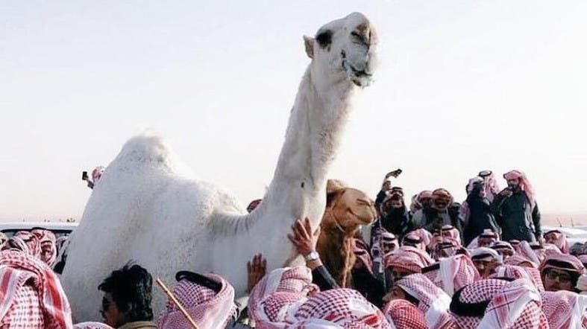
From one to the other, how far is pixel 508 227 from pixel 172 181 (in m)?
6.11

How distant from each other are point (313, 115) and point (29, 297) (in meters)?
3.03

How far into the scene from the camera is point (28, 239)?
8.20 metres

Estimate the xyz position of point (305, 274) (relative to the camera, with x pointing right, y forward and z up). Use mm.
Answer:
(60, 4184, -552)

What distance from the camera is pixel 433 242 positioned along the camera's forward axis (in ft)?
28.7

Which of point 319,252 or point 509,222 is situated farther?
point 509,222

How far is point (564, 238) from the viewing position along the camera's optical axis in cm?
1073

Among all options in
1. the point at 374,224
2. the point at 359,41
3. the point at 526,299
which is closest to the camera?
the point at 526,299

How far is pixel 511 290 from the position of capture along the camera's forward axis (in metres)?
3.10

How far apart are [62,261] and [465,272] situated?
9.43ft

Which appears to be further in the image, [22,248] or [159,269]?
[22,248]

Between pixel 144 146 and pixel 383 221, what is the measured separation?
15.0 ft

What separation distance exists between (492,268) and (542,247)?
95.7 inches

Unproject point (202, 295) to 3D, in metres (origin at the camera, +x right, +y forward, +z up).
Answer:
(-0.39, 3.53, -0.56)

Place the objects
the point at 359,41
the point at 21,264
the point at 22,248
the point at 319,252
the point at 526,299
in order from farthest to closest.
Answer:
the point at 22,248 → the point at 319,252 → the point at 359,41 → the point at 526,299 → the point at 21,264

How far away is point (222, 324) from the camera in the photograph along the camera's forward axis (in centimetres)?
353

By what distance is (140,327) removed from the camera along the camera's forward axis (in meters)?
3.46

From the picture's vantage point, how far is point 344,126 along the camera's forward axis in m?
4.92

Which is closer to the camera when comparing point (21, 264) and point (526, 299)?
point (21, 264)

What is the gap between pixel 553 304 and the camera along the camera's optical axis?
156 inches

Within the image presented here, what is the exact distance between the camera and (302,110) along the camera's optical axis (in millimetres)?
5113

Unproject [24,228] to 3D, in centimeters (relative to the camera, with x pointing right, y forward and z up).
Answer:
(-393, 1221, -93)

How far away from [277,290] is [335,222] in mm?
1634
